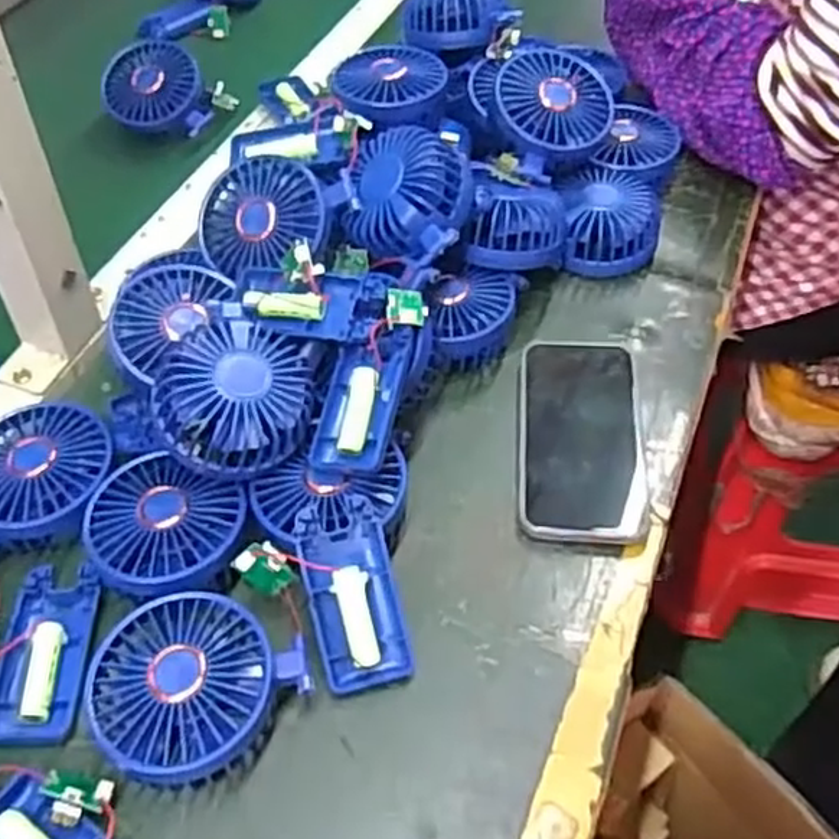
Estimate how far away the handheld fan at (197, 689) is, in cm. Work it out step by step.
Endpoints: (84, 687), (311, 687)
True size ≈ 11.2 cm
Size in the image = 311 − 84 = 227 px
Focal length ≈ 920 px
Depth = focal length × true size / size in the image = 920 × 11.2 / 227 = 45.4 cm
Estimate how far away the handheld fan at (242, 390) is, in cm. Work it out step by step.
Endpoints: (150, 399), (314, 399)
True size ≈ 9.2 cm
Size in the image = 314 − 150 = 164 px
Depth = focal length × true size / size in the image = 920 × 9.2 / 164 = 51.6 cm
